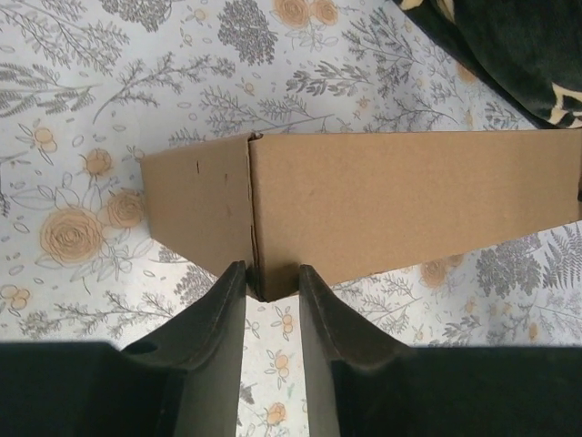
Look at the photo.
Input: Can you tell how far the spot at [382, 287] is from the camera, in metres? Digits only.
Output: 0.408
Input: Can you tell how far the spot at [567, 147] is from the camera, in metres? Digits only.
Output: 0.244
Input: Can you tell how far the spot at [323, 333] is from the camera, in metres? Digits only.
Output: 0.083
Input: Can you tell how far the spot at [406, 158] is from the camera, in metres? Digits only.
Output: 0.172
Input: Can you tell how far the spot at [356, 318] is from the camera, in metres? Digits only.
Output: 0.094
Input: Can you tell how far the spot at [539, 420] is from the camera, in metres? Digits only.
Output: 0.031
